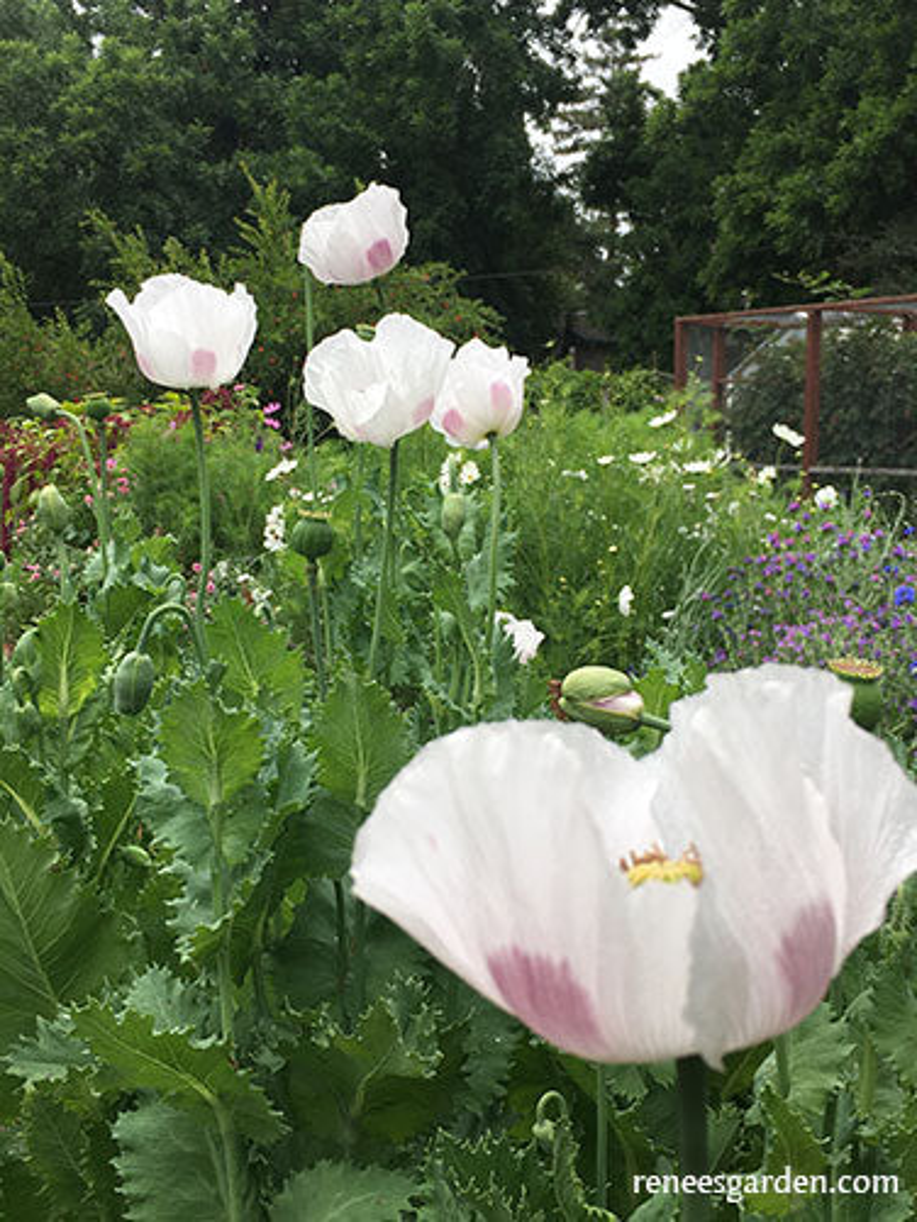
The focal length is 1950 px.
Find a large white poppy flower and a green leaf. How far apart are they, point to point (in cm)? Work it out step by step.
Large white poppy flower: pixel (379, 379), depth: about 122.6 cm
Green leaf: pixel (176, 1069), depth: about 89.6 cm
Difference across the image: about 36.5 cm
Depth difference = 122.6 - 89.6 = 33.0 cm
Total distance = sqrt(difference across the image^2 + depth difference^2) = sqrt(36.5^2 + 33.0^2) = 49.2 cm
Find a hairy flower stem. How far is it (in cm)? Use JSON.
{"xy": [203, 523], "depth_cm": 117.4}
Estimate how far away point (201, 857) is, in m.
1.010
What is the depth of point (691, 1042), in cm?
57.6
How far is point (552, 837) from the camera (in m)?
0.576
